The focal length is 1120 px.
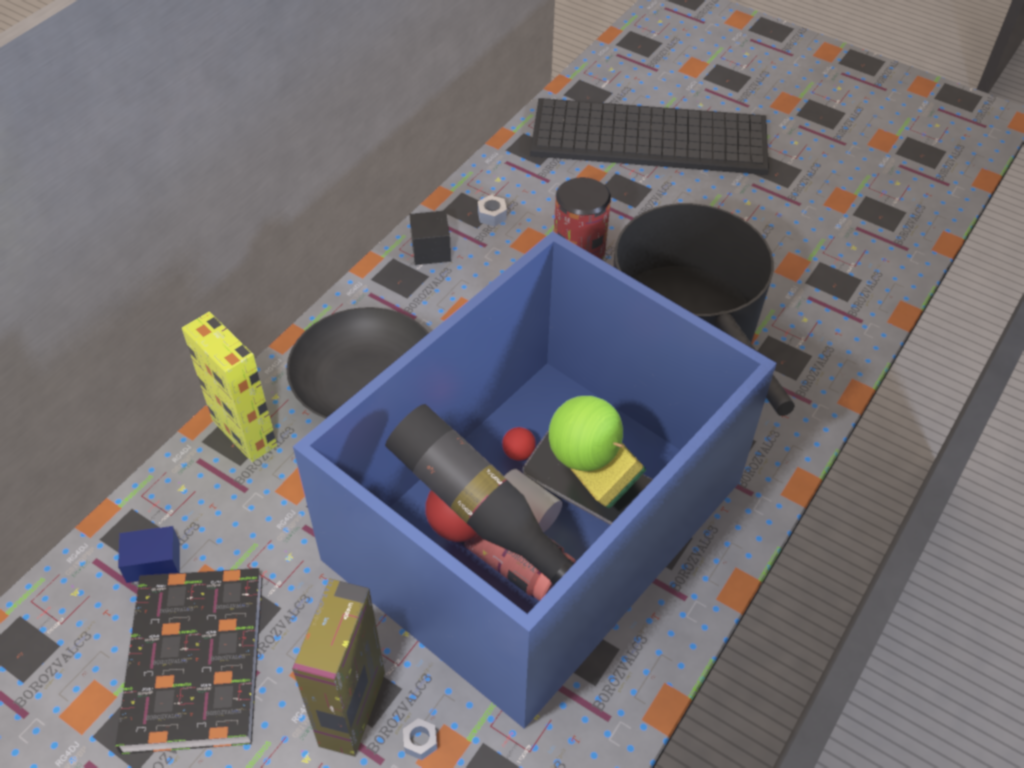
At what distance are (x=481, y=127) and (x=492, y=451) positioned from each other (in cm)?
101.4

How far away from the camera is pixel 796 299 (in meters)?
1.52

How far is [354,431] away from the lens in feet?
3.75

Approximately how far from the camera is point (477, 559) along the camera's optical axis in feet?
4.13

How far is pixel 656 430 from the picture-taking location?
1364 mm

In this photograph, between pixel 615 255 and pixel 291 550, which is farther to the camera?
pixel 615 255

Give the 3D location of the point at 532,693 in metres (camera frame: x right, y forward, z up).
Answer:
(0.020, 1.089, -0.302)

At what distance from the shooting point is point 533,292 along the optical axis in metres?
1.30

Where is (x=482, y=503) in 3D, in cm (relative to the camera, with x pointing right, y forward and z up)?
(-2.9, 109.5, -11.7)

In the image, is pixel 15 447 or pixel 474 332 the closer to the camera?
pixel 474 332

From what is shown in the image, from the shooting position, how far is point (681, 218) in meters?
1.48

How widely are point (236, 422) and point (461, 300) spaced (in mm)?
368

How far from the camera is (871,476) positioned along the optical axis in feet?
8.02

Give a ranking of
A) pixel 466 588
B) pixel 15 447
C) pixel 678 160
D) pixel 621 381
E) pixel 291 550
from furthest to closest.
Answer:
1. pixel 678 160
2. pixel 15 447
3. pixel 621 381
4. pixel 291 550
5. pixel 466 588

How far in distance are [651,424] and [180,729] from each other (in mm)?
632

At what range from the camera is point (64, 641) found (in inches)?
47.03

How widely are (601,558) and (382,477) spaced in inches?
12.60
